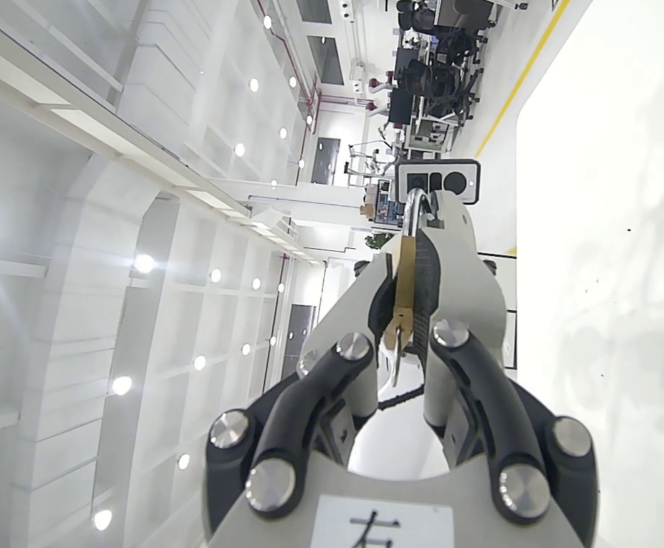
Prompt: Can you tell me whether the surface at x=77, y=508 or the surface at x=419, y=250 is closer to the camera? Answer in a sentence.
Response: From the camera's viewpoint, the closer of the surface at x=77, y=508 and the surface at x=419, y=250 is the surface at x=419, y=250.

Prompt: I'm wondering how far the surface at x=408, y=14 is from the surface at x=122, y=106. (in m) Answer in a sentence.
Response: Between the surface at x=122, y=106 and the surface at x=408, y=14, the distance is 3.08 m.

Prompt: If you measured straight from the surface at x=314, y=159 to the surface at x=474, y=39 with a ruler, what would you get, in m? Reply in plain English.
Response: Straight-line distance, the surface at x=314, y=159 to the surface at x=474, y=39: 3.19 m.

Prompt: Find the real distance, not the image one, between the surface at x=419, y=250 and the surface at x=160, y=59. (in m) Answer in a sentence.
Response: The actual distance between the surface at x=419, y=250 and the surface at x=160, y=59 is close to 4.17 m.

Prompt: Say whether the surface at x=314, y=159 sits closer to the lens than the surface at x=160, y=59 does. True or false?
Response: False

